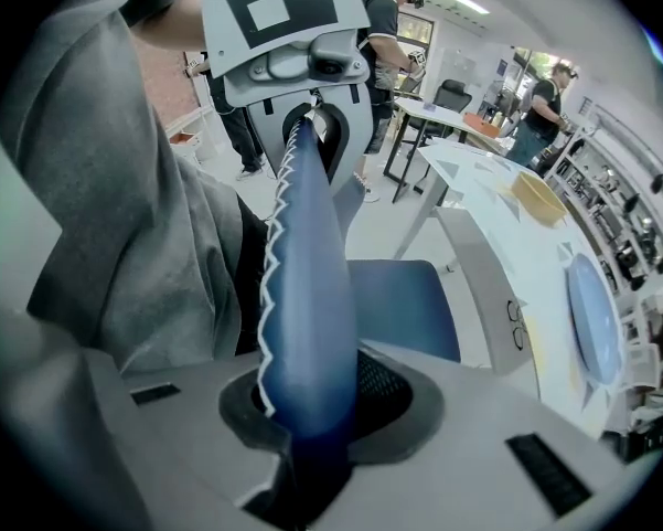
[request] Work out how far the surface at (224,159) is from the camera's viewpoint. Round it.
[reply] Around 1.78 m.
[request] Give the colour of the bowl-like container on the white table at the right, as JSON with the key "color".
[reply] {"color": "yellow"}
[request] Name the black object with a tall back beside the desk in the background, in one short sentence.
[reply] It is an office chair.
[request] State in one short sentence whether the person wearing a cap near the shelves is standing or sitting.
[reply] The person wearing a cap is standing.
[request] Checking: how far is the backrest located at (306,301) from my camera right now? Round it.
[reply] Around 0.06 m.
